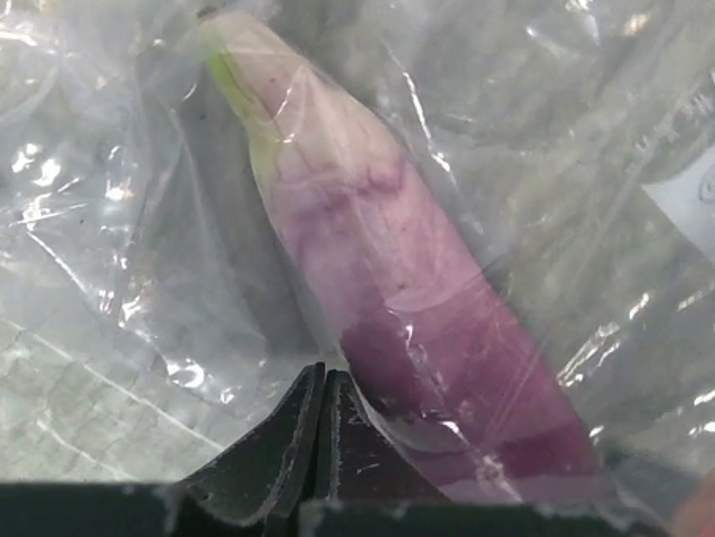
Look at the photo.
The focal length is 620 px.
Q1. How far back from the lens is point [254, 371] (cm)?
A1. About 15.9cm.

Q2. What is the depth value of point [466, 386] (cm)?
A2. About 14.5cm.

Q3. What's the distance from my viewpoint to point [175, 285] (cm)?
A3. About 14.5cm.

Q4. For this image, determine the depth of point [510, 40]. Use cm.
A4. About 13.6cm.

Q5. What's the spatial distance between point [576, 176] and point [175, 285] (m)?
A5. About 0.100m.

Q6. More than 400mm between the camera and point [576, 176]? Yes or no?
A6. No.

